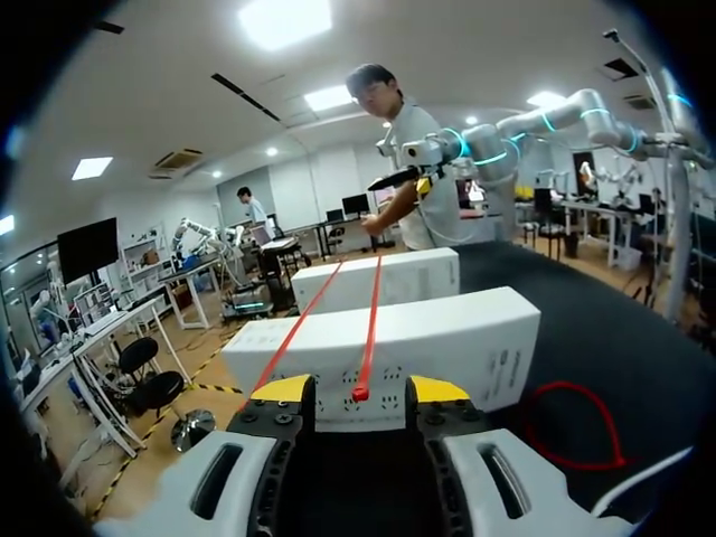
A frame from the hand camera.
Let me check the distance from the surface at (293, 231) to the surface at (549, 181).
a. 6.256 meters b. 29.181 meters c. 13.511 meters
a. 6.256 meters
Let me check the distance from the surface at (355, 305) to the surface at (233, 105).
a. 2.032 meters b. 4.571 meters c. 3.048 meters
c. 3.048 meters
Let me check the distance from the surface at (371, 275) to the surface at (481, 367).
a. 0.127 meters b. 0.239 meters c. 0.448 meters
b. 0.239 meters
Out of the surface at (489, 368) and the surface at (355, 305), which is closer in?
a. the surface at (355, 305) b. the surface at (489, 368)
b. the surface at (489, 368)
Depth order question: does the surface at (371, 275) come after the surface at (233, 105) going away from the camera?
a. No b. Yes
a. No
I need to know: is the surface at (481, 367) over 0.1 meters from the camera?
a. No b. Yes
b. Yes
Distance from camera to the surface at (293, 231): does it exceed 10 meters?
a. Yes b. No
b. No
